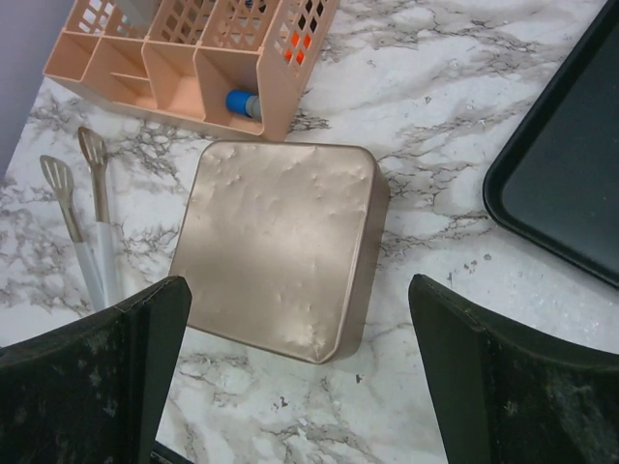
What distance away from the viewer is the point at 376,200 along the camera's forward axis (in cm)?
32.4

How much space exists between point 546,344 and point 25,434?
0.100 m

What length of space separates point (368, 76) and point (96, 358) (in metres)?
0.394

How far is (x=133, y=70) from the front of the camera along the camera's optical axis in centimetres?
48.9

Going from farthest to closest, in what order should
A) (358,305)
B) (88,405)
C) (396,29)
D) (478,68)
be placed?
1. (396,29)
2. (478,68)
3. (358,305)
4. (88,405)

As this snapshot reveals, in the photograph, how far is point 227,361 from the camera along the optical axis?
1.294 feet

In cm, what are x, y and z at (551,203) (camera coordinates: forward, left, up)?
(31.4, -20.0, 2.6)

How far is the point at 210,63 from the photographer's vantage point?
1.328 ft

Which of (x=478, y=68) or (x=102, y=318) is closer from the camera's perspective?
(x=102, y=318)

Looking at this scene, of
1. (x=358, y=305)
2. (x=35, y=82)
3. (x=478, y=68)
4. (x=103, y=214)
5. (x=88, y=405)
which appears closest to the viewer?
(x=88, y=405)

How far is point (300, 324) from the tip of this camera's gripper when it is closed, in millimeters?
164

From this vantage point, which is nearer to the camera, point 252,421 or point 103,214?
point 252,421

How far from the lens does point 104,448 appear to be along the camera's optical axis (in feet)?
0.290

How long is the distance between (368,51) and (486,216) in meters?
0.223

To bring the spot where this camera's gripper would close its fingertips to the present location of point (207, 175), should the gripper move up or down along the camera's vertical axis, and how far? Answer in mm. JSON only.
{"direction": "up", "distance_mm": 78}

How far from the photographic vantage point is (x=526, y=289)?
30.9cm

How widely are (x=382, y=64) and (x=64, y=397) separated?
0.414 metres

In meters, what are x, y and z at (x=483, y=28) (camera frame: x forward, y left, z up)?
(0.373, -0.170, 0.205)

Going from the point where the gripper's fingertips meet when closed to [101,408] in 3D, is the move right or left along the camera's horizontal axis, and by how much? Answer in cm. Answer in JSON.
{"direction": "left", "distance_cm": 4.3}

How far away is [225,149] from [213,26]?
13.8 centimetres

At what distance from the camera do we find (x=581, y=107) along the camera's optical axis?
1.058ft

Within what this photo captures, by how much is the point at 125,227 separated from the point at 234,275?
9.35 inches

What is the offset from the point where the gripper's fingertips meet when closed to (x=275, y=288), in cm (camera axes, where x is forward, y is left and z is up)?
(17.1, 2.6, -2.6)

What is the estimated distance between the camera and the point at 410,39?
400mm

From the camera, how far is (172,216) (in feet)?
1.527

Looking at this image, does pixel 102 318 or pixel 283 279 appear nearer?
pixel 102 318

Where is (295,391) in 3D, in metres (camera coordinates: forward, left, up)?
(0.361, 0.016, -0.150)
